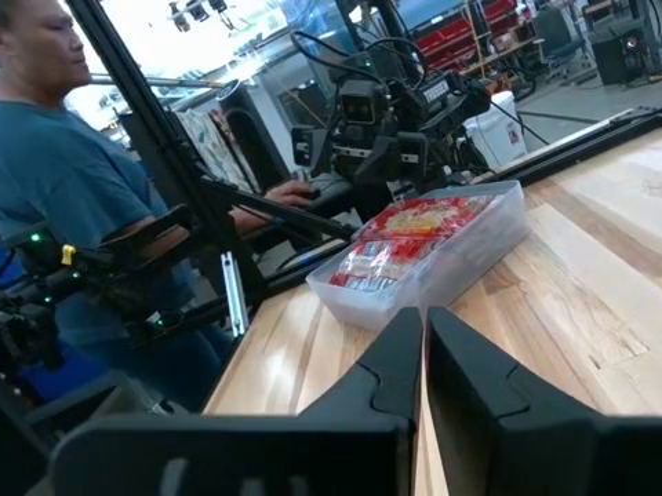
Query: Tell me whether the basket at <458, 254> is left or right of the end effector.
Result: Right
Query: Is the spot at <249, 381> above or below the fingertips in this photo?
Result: Below
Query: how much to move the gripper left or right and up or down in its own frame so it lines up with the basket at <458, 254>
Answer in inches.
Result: 3.2 inches to the right / 5.1 inches down
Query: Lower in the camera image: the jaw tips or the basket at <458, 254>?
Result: The jaw tips
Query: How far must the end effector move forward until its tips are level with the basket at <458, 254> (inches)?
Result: 15.0 inches
